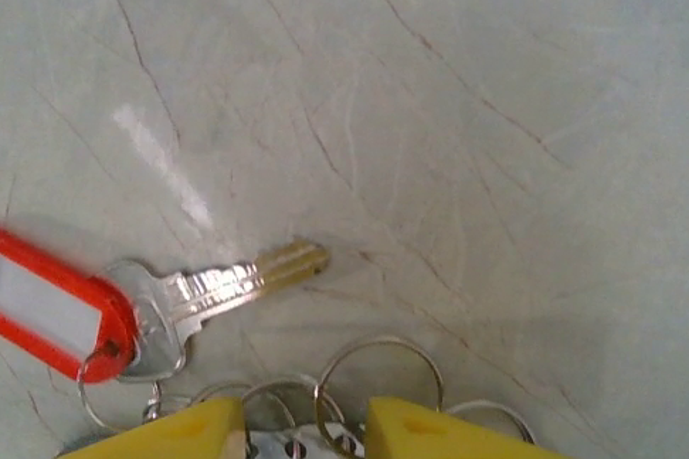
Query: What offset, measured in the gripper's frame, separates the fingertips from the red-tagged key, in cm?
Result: 4.9 centimeters left, 0.3 centimeters up and 2.7 centimeters forward in the hand's frame.
